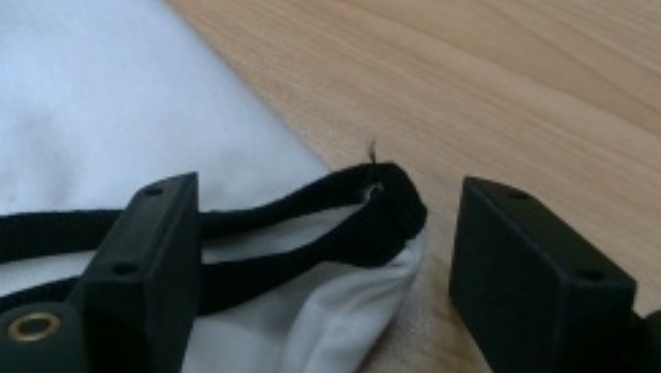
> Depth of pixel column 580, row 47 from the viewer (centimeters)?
Approximately 14.6 cm.
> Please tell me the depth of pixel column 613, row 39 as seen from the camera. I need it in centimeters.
Approximately 14.8 cm.
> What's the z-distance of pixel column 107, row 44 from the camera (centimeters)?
Approximately 13.3 cm.
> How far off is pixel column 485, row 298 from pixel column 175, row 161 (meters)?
Approximately 0.065 m.
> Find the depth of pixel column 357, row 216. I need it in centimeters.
Approximately 9.6 cm.
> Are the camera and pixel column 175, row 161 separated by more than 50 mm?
Yes.
